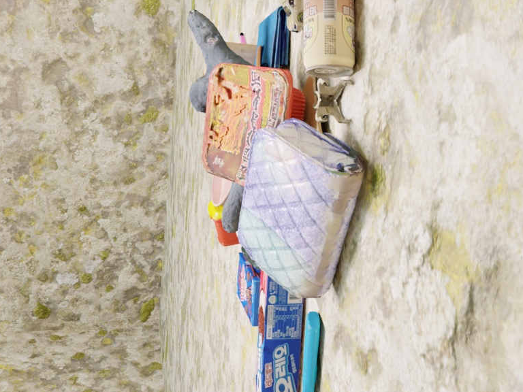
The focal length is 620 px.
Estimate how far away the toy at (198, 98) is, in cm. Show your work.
Edge pixels: (219, 32), (226, 231)
Actual span ≈ 31.2 cm
Span in the image = √((226 − 219)² + (231 − 32)²) = 199 px
Depth = focal length × actual span ÷ span in the image = 620 × 31.2 ÷ 199 = 97.2 cm
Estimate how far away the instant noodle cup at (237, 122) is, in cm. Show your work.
Edge pixels: (240, 64), (241, 184)
Actual span ≈ 16.7 cm
Span in the image = √((241 − 240)² + (184 − 64)²) = 120 px
Depth = focal length × actual span ÷ span in the image = 620 × 16.7 ÷ 120 = 86.3 cm
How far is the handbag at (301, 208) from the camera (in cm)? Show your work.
Edge pixels: (329, 134), (282, 287)
Actual span ≈ 18.7 cm
Span in the image = √((329 − 282)² + (287 − 134)²) = 160 px
Depth = focal length × actual span ÷ span in the image = 620 × 18.7 ÷ 160 = 72.5 cm
